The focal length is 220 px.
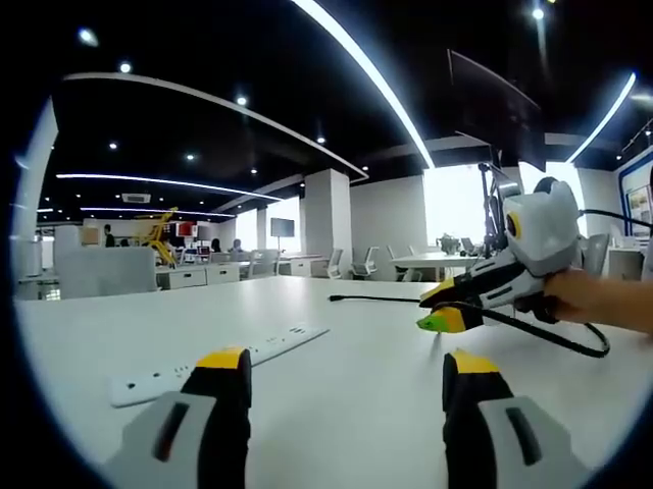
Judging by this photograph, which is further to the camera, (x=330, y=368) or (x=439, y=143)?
(x=439, y=143)

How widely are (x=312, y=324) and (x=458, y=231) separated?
178.41 inches

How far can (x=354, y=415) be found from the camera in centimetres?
12.2

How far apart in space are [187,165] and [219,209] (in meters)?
2.418

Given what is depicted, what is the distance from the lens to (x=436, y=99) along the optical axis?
2256 millimetres

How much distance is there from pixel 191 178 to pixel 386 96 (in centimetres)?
472.6

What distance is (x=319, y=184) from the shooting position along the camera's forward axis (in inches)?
175.42

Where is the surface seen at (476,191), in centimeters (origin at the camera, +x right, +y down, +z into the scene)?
(276.9, -123.9, 376.0)

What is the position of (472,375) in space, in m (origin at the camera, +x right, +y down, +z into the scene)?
(0.061, 0.059, 0.076)

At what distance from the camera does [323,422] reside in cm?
11.4

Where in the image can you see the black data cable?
(531, 331)

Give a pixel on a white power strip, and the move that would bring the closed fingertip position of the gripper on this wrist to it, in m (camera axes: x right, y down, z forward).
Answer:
[279, 347], offset (-0.077, 0.069, 0.113)

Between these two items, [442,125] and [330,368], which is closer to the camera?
[330,368]

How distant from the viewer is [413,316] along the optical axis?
346mm

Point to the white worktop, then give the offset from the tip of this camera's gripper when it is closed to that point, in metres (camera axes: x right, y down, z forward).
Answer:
(347, 336), offset (0.008, 0.067, 0.155)

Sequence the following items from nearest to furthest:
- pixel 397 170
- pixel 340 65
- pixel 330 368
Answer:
pixel 330 368, pixel 340 65, pixel 397 170

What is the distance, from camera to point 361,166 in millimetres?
4644

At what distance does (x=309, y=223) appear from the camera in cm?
465.5

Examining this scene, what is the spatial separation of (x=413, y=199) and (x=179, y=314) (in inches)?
197.86

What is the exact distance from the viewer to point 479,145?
124.49 inches
